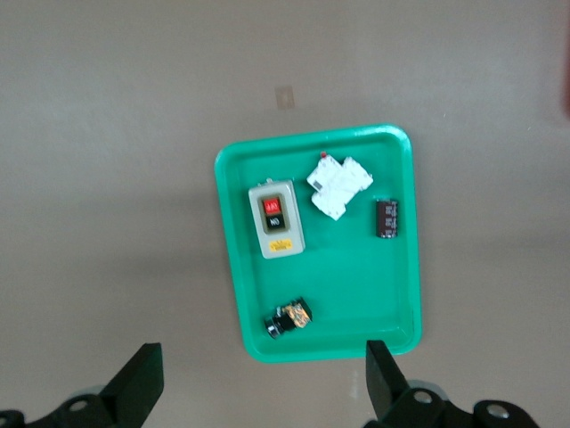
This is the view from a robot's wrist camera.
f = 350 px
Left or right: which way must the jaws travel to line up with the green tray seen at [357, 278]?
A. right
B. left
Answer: A
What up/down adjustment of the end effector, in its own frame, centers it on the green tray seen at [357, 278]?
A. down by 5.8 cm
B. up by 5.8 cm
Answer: A
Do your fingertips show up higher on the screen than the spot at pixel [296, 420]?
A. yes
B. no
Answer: A
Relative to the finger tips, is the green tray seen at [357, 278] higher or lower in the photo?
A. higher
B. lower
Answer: A
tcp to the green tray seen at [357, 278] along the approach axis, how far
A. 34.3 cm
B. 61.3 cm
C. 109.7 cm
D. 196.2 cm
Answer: A
